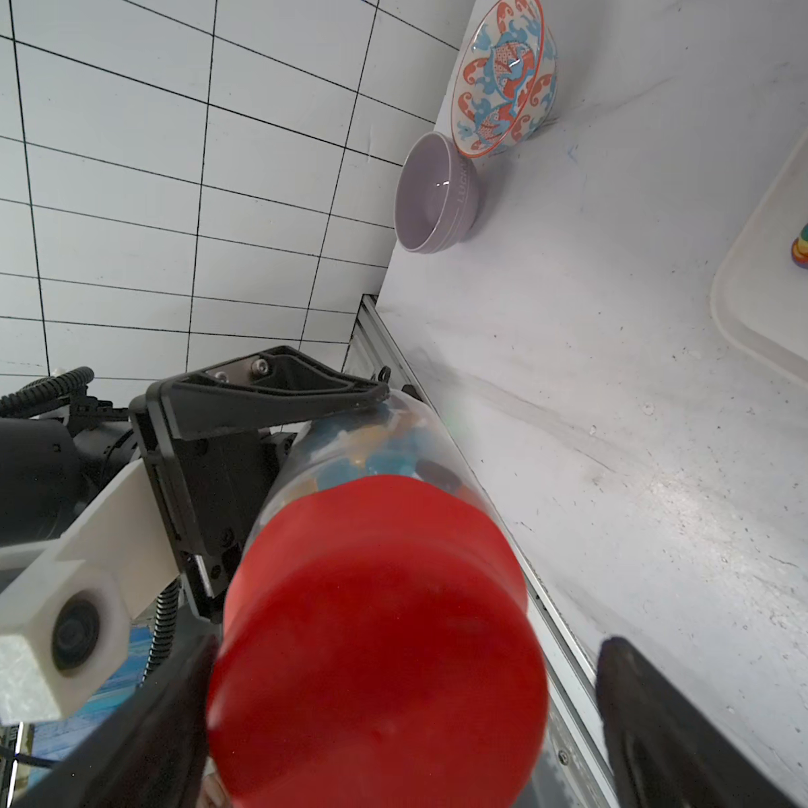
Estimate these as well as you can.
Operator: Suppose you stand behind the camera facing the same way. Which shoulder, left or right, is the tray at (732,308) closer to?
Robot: Right.
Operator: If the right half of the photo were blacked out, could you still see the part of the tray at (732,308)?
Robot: No.
